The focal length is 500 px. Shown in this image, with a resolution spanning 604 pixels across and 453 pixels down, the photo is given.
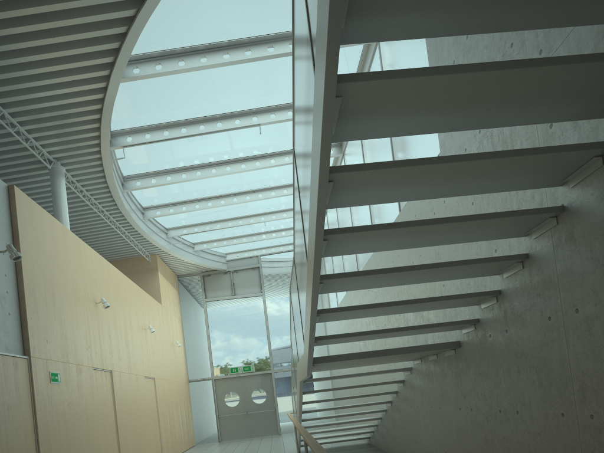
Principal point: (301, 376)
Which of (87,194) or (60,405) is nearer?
(60,405)

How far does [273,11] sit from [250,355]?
11.3 metres

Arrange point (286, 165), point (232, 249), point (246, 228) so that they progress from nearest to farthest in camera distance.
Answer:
point (286, 165), point (246, 228), point (232, 249)

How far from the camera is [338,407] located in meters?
8.25

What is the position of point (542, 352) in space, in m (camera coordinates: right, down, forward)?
(1.69, -0.17, 3.52)

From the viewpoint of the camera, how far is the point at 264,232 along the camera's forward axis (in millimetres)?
15111

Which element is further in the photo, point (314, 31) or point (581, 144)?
point (581, 144)

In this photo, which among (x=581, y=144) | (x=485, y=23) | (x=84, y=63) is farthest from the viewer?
(x=84, y=63)

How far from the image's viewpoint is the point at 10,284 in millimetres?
5751

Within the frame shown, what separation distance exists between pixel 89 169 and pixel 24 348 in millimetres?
3912

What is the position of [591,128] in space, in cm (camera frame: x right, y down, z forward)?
(160, -137, 276)

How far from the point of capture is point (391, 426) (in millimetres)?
8518

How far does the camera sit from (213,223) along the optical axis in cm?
1342

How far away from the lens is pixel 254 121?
28.5 ft

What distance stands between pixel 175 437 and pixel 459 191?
1164 centimetres

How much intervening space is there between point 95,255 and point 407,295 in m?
5.41

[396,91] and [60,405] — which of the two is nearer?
[396,91]

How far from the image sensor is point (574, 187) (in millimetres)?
2969

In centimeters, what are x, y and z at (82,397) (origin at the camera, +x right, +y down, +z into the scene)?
(-320, 30, 730)

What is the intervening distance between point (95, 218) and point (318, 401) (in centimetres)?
643

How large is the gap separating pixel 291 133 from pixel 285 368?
337 inches

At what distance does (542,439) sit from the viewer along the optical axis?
3.66 m

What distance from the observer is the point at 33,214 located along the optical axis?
6.39 metres
